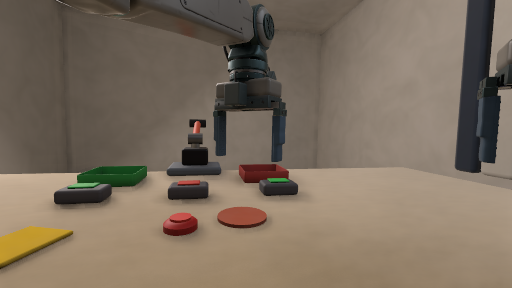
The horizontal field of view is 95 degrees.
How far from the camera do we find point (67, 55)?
12.240 ft

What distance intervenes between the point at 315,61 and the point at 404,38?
80.66 inches

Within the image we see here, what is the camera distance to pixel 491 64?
1400 mm

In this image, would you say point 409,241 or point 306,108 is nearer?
point 409,241

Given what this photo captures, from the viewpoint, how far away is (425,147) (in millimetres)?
2374

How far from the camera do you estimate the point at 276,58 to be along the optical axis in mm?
4414

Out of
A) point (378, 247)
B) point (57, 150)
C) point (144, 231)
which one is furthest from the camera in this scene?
point (57, 150)

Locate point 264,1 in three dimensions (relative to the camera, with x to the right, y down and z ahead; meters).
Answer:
(0.124, -2.073, 3.418)

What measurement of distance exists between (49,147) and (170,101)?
6.014 ft

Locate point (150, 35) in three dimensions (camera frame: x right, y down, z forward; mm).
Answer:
(-1774, -1825, 3952)

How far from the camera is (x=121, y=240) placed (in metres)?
0.339

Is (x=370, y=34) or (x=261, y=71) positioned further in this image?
(x=370, y=34)

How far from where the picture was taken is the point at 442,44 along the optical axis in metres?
2.207

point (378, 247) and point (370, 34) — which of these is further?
point (370, 34)

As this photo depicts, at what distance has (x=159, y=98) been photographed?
4.051 m

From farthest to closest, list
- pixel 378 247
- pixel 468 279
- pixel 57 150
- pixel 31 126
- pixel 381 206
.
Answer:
pixel 57 150 → pixel 31 126 → pixel 381 206 → pixel 378 247 → pixel 468 279

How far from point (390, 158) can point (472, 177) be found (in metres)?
0.899

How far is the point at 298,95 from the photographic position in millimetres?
4554

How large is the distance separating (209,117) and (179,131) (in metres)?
0.581

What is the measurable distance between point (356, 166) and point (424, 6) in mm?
2053

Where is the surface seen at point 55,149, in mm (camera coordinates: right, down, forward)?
(-3023, 83, 3543)

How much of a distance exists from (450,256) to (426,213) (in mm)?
183

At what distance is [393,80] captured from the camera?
278.7 centimetres
